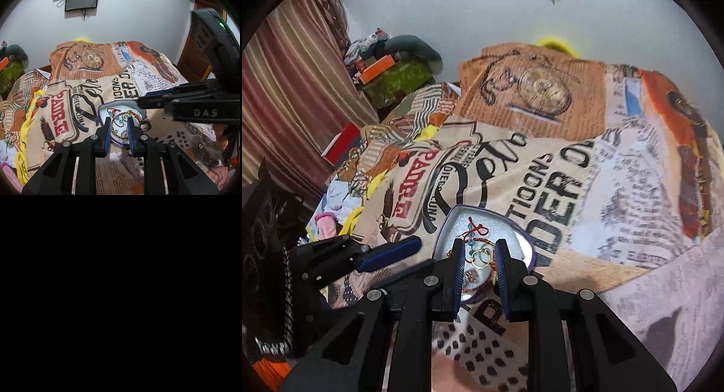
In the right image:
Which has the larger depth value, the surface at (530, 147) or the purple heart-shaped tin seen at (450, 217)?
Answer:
The surface at (530, 147).
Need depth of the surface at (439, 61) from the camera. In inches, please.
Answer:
Roughly 48.4 in.
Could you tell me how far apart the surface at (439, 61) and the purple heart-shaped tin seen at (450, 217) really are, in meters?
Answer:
Roughly 1.591 m.
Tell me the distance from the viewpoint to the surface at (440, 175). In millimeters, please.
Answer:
Roughly 252 mm.
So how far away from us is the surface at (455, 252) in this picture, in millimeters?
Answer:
Roughly 101 mm.
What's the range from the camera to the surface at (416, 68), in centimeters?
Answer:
Roughly 118.8 cm.
